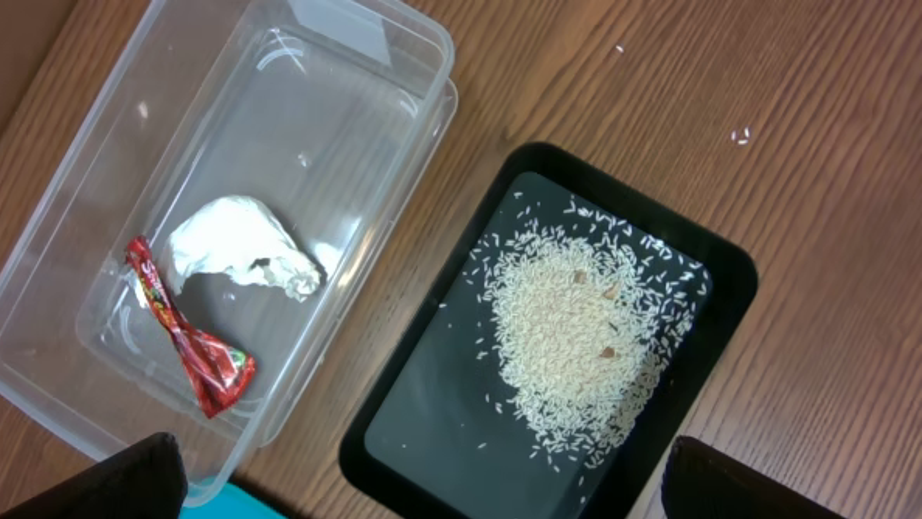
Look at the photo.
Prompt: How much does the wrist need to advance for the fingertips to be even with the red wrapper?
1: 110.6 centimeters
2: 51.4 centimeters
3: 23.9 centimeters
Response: 3

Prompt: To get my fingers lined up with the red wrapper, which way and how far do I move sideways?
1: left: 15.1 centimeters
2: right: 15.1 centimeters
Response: 1

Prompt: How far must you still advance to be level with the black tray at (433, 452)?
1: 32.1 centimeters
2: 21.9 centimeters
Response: 2

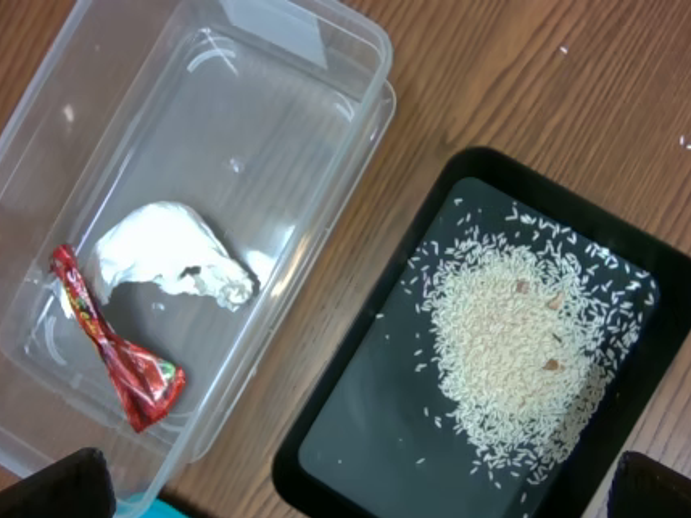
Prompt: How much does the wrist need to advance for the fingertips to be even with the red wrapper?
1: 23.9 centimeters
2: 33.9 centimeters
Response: 1

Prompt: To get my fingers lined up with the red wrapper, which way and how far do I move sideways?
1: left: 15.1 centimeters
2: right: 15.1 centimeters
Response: 1

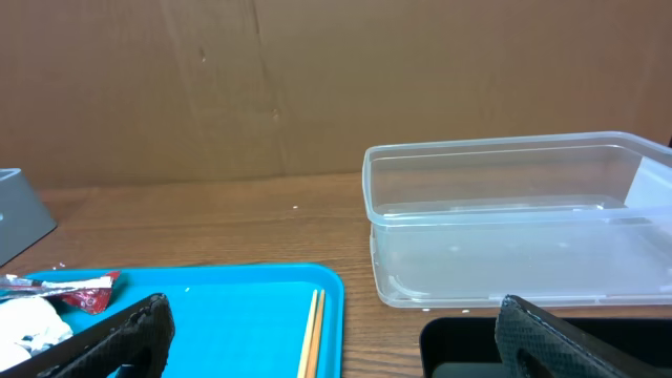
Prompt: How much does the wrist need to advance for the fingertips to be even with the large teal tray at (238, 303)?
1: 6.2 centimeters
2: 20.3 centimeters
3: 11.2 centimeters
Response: 2

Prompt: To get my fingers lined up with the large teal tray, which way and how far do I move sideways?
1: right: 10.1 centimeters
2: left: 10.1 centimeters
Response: 2

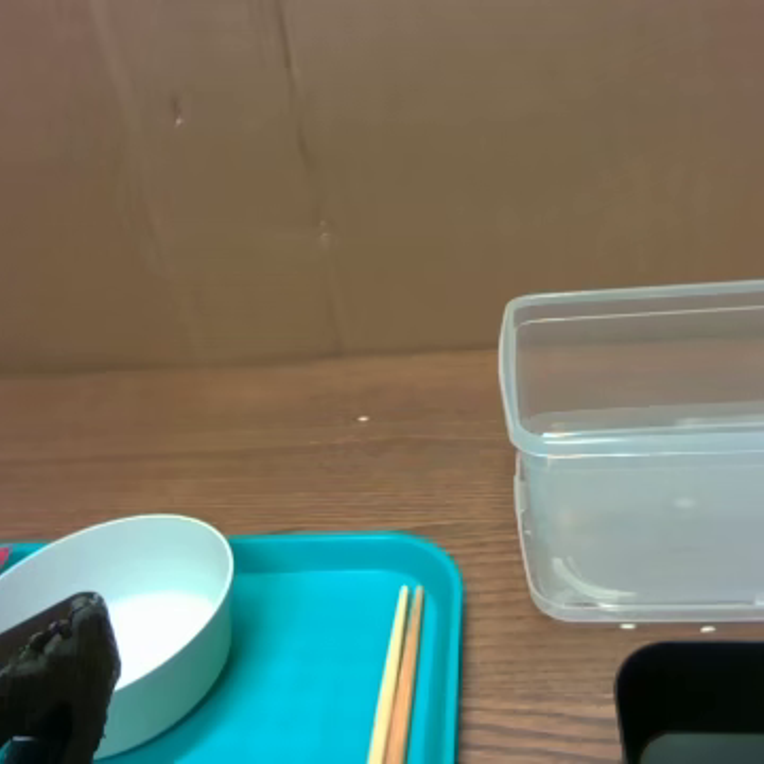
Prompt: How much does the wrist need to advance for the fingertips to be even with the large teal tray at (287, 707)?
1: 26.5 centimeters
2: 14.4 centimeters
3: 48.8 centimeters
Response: 2

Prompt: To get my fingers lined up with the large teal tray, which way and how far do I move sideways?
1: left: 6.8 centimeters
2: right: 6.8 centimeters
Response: 1

